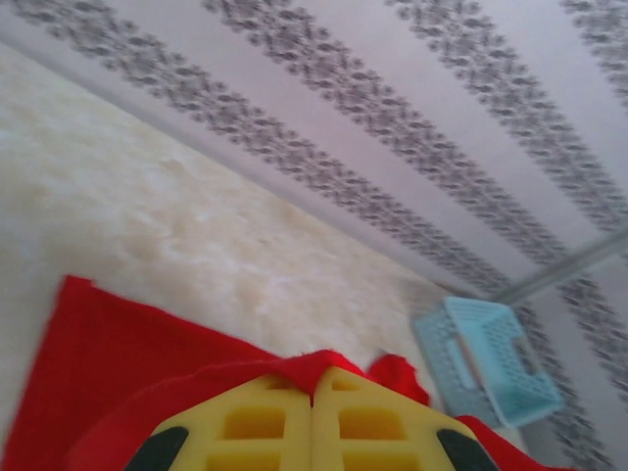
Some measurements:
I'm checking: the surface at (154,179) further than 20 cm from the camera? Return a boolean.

true

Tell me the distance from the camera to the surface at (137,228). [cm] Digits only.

43

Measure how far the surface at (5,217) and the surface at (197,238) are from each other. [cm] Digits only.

19

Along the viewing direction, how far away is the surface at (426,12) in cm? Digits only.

47

